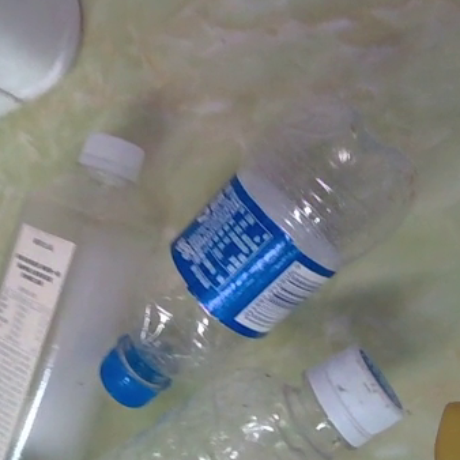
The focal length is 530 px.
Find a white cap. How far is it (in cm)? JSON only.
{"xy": [361, 404], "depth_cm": 17.9}
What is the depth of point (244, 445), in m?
0.19
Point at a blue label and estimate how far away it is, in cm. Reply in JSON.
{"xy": [244, 268], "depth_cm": 19.4}
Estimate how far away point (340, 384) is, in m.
0.18
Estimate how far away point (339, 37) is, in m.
0.25
